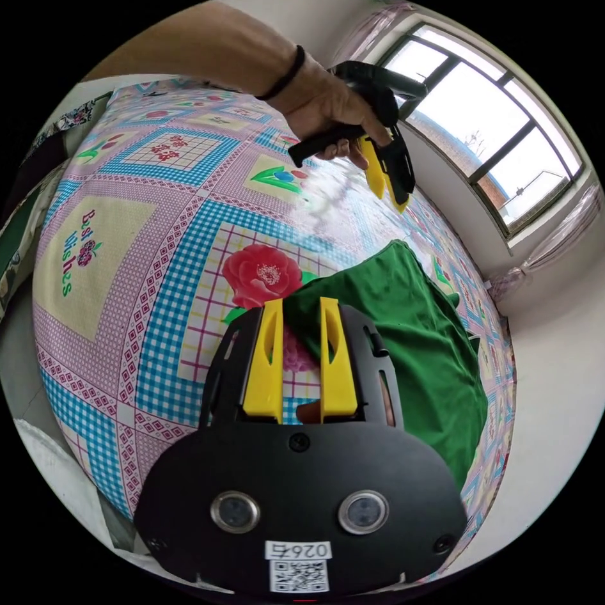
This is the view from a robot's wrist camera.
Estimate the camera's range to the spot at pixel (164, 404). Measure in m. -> Approx. 0.113 meters
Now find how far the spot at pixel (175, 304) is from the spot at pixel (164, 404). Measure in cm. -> Approx. 9.3 centimeters
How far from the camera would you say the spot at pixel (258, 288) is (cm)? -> Approx. 19.4 centimeters
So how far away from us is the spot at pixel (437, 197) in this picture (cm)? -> Approx. 128.8 centimeters
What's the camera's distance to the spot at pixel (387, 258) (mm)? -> Approx. 311 millimeters
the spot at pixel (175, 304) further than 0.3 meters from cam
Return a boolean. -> False
